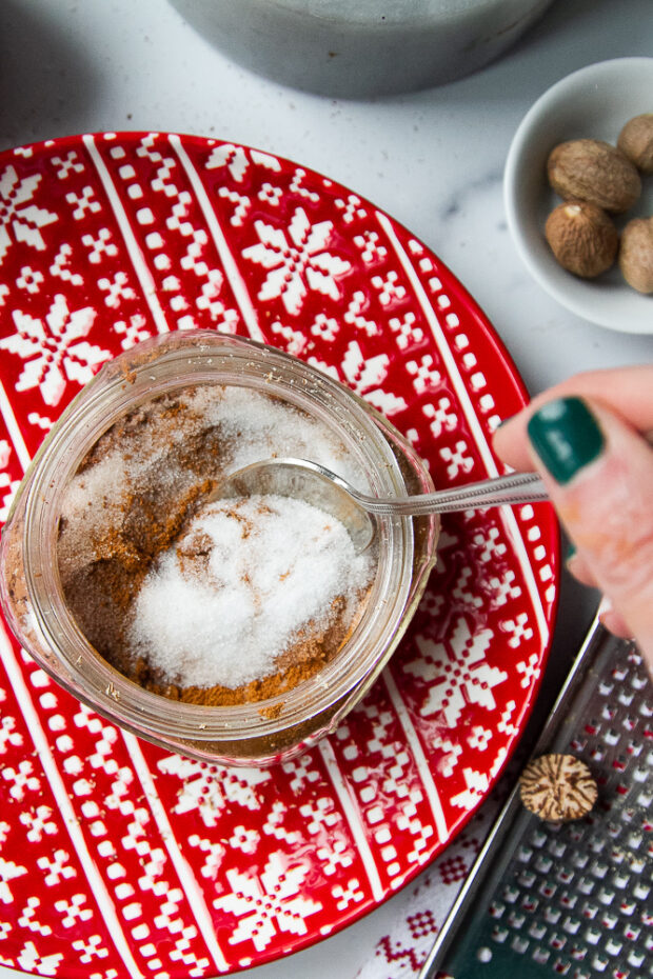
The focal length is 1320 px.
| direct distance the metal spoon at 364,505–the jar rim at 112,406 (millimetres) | 62 |
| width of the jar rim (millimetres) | 86 |
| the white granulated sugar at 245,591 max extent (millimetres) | 53 |
